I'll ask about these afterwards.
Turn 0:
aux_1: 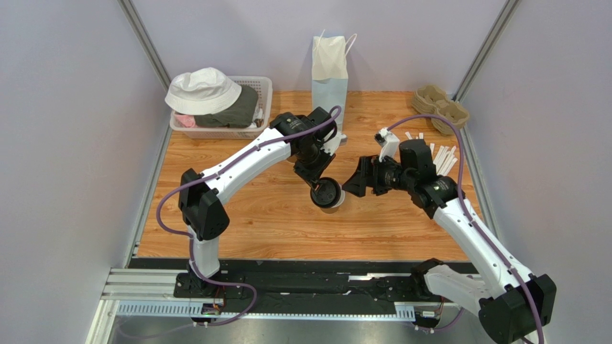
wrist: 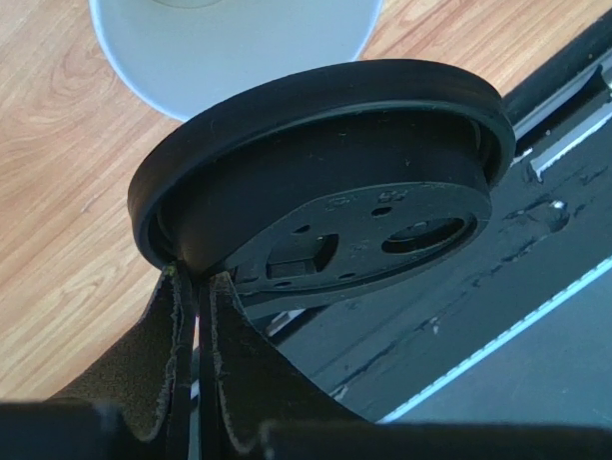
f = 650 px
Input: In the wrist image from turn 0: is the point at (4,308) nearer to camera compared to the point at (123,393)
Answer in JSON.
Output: {"estimate": false}
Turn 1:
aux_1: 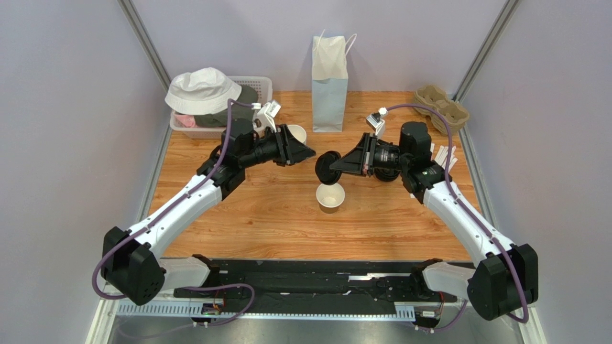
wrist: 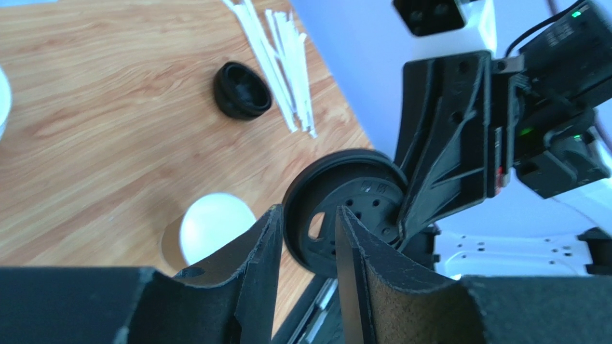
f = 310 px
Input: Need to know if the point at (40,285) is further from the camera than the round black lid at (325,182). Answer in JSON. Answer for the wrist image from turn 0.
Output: {"estimate": true}
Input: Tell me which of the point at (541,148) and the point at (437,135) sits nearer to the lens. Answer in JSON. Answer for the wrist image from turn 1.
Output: {"estimate": "point at (437,135)"}
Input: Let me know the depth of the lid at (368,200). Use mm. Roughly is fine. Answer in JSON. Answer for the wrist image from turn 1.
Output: {"estimate_mm": 182}
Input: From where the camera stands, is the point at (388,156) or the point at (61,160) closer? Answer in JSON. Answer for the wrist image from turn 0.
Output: {"estimate": "point at (388,156)"}
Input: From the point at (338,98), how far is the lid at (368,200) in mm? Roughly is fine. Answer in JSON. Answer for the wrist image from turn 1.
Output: {"estimate_mm": 562}
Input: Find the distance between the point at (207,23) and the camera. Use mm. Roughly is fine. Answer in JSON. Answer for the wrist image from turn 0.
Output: {"estimate_mm": 261}
